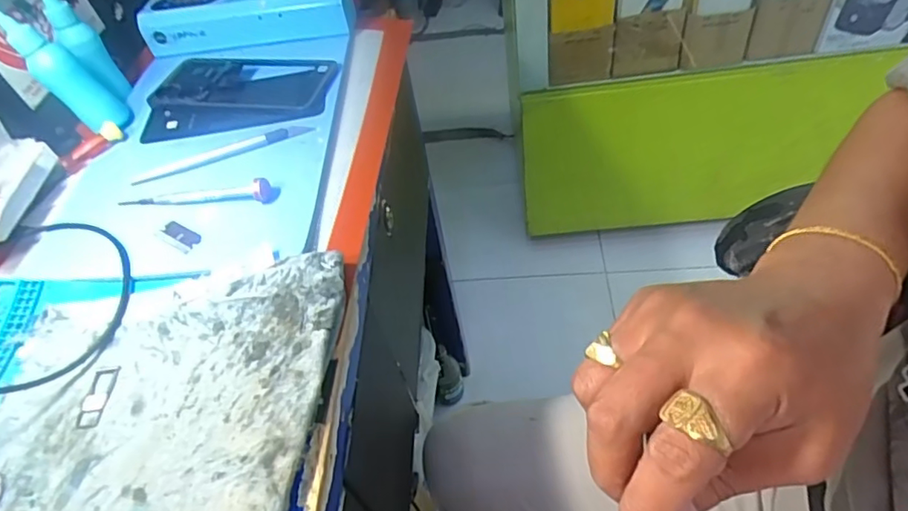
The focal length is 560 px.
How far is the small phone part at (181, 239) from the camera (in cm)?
40.2
